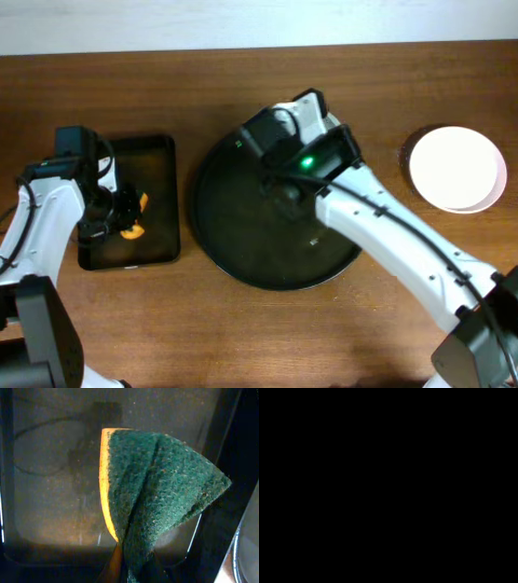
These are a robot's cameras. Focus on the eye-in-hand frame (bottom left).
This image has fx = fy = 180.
Ranking the point at 27,556 and the point at 257,432 by depth, the farther comes out as the point at 27,556.
Ranking the point at 30,575 and the point at 254,549 by depth, the farther comes out as the point at 254,549.
Ranking the point at 40,408 and the point at 70,493 by depth, the farther comes out as the point at 70,493.
The range from the camera to the point at 2,462 is 0.128 metres.
Going straight from the point at 2,462 to the point at 257,432 covers 0.181 metres.
Measured in 3D, the distance from the point at 254,549 to the point at 30,575 is 0.236 metres.
The real-world distance between the point at 70,493 and the point at 27,556 is approximately 0.071 metres.
